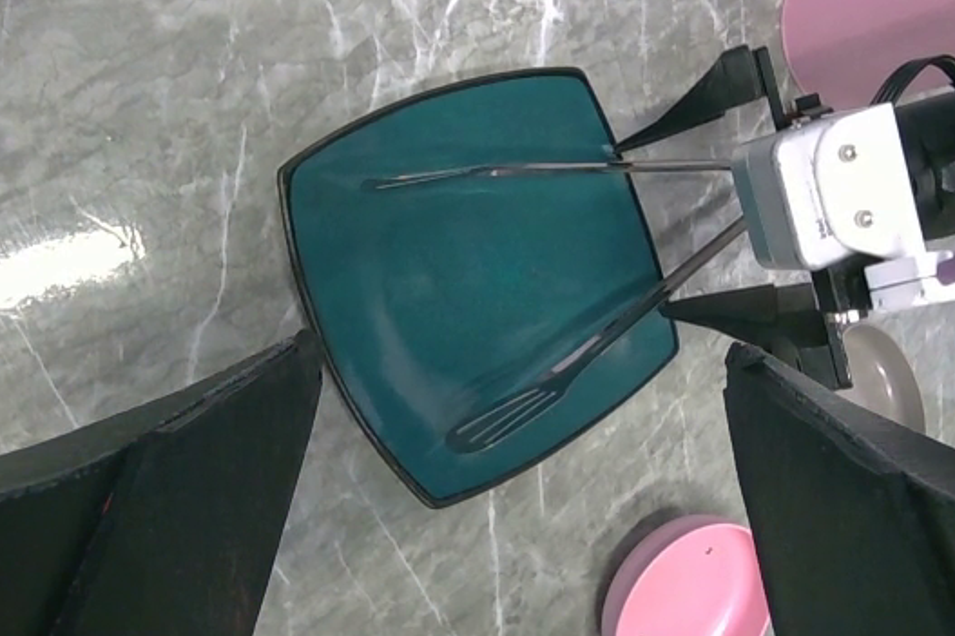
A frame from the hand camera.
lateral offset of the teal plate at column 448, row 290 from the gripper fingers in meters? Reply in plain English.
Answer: 0.043 m to the left, approximately.
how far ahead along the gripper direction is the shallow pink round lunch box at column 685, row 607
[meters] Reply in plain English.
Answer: 0.033 m in the pointing direction.
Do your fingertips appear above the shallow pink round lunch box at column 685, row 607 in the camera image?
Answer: Yes.
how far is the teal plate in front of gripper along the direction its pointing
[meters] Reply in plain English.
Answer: 0.127 m or so.
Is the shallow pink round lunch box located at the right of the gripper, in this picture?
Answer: yes
